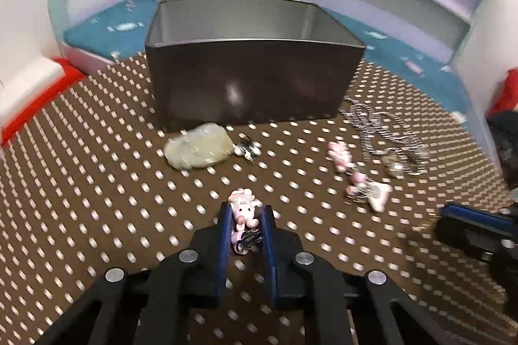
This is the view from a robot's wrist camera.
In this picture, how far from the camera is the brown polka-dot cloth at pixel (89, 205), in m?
Looks like 0.124 metres.
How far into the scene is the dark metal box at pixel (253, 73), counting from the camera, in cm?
I'd estimate 14.1 centimetres.
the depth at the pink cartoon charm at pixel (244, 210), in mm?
That's 127 millimetres.
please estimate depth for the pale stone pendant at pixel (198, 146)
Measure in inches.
Around 5.8 inches.
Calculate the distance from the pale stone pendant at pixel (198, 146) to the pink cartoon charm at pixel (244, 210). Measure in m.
About 0.050 metres.
